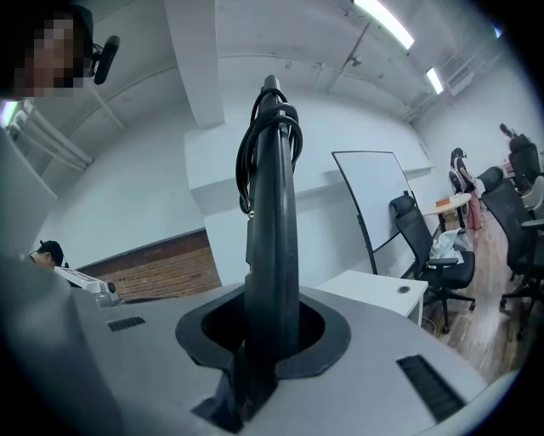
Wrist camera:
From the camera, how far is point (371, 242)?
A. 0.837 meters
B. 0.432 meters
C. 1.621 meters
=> A
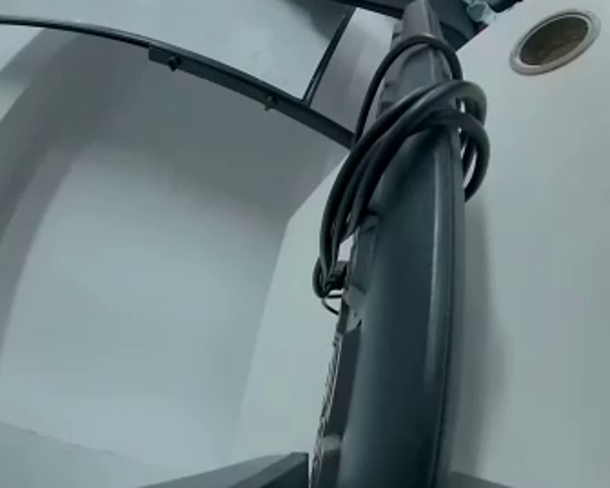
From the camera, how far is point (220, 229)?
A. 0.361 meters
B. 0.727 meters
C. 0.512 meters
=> B
